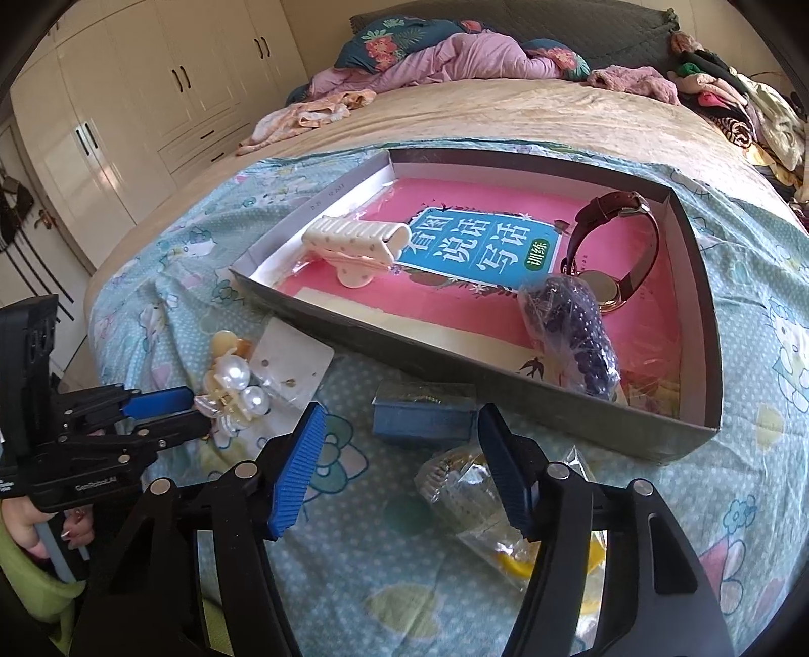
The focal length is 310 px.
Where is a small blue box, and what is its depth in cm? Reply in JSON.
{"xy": [425, 412], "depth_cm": 12.3}
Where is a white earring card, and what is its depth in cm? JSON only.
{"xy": [291, 362], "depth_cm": 17.8}
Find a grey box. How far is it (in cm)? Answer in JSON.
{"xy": [470, 372], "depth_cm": 12.0}
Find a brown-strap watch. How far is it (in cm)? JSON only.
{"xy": [615, 243], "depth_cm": 18.8}
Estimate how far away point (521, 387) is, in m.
0.110
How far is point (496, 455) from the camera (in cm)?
9.2
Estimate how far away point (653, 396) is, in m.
0.115
